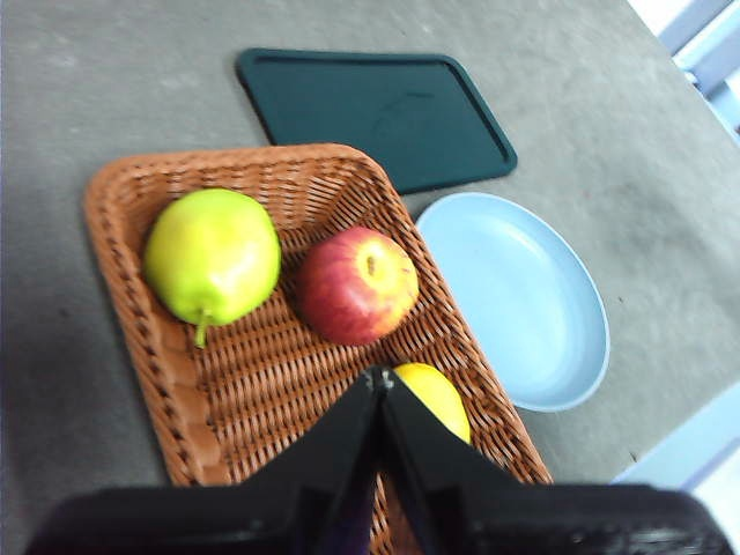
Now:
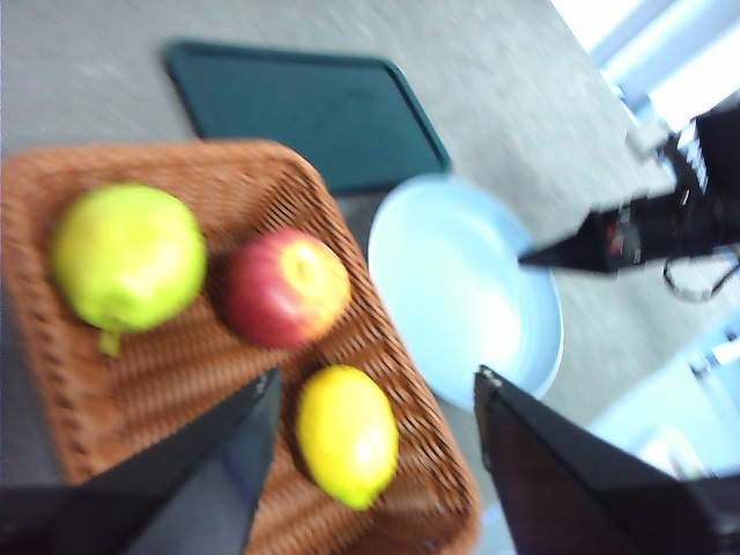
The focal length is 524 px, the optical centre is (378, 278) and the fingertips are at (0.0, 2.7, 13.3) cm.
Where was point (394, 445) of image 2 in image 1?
[469, 441]
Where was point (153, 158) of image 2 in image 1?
[231, 163]
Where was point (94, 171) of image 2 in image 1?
[176, 175]
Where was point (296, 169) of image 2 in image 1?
[364, 169]
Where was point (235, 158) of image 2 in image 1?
[306, 161]
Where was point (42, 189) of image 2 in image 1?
[133, 193]
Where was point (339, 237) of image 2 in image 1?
[407, 234]
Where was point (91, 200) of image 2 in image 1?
[179, 203]
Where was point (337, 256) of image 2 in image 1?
[405, 252]
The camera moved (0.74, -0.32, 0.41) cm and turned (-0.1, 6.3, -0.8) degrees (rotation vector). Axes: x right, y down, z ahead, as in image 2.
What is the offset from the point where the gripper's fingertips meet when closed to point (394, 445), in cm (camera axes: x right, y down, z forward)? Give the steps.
In image 1: (469, 441)
Lens distortion: small, but the shift is too small to rely on once the turn is undone
Depth ~ 34.0 cm
Right of the camera = (x - centre x) * depth / focal length = (394 - 378) * 34.0 / 524 = 1.0 cm
Down from the camera = (y - centre y) * depth / focal length = (445 - 278) * 34.0 / 524 = 10.8 cm
From the fingertips = (right, down, depth) - fingertips = (1.0, 10.8, 34.0) - (0.0, 2.7, 13.3) = (1.0, 8.1, 20.7) cm
Between the fingers? no
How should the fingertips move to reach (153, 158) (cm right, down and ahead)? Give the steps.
In image 1: (231, 163)
Lens distortion: small
Corrected for the turn = (231, 163) rotated by (0.1, -6.3, 0.8) degrees = (168, 155)
Disparity in x = 168 - 153 = 15 px
Pixels from centre = 168 - 378 = -210 px
Depth = (focal length * move right - pixels from centre * move ahead) / disparity = (524 * 0.74 - (-210) * 0.41) / 15 = (387.76 - (-86.1)) / 15 = 473.86 / 15 = 31.6 cm
Right of the camera = (x - centre x) * depth / focal length = (153 - 378) * 31.6 / 524 = -13.6 cm
Down from the camera = (y - centre y) * depth / focal length = (158 - 278) * 31.6 / 524 = -7.2 cm
From the fingertips = (right, down, depth) - fingertips = (-13.6, -7.2, 31.6) - (0.0, 2.7, 13.3) = (-13.6, -9.9, 18.3) cm
Between the fingers? no
